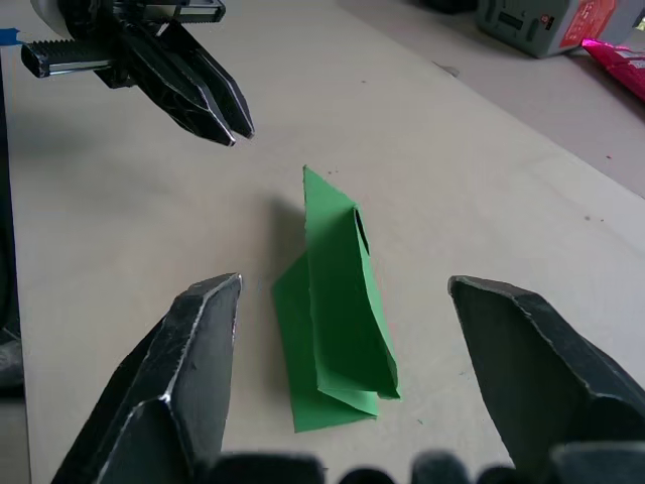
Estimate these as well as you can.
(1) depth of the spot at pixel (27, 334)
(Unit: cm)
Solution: 17.8cm
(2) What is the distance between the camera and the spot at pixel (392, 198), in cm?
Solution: 26.0cm
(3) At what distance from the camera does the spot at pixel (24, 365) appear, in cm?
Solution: 16.7cm
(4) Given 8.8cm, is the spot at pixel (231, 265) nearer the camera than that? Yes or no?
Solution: no
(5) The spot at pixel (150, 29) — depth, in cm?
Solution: 20.2cm
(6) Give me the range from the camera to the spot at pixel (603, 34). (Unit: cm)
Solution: 46.9cm
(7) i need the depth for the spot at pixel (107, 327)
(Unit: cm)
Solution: 18.2cm
